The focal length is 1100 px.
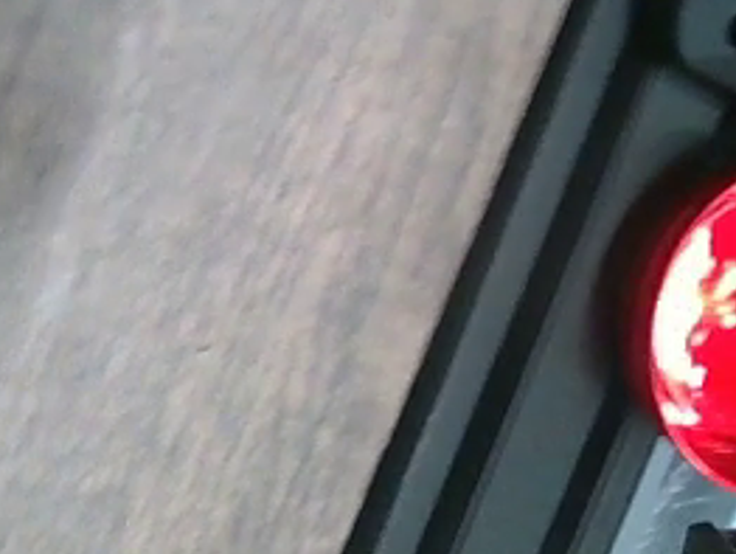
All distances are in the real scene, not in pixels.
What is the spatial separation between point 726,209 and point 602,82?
0.037 metres

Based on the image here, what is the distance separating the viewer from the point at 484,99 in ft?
0.604

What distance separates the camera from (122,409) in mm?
168

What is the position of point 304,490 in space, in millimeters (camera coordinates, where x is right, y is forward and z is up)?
(-11, 190, -36)

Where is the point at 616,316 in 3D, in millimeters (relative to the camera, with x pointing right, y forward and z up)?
(47, 212, -7)

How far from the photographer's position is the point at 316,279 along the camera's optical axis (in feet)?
0.585

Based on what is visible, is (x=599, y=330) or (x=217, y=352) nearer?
(x=217, y=352)

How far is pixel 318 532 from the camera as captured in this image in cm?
19.5

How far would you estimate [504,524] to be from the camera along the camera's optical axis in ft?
0.703

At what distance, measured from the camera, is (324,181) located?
17.3 centimetres

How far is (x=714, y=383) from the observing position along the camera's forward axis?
0.719 feet

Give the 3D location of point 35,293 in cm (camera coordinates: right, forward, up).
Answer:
(-4.7, 15.5, -0.2)

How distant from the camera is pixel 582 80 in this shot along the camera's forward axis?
192mm

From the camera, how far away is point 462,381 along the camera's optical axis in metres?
0.199

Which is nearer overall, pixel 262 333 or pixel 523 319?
pixel 262 333

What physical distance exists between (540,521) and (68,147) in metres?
0.120

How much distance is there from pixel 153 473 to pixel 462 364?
0.058 metres

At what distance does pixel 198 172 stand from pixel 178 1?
0.083 ft

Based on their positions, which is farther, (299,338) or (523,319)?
(523,319)

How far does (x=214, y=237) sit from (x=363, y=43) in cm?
3.8
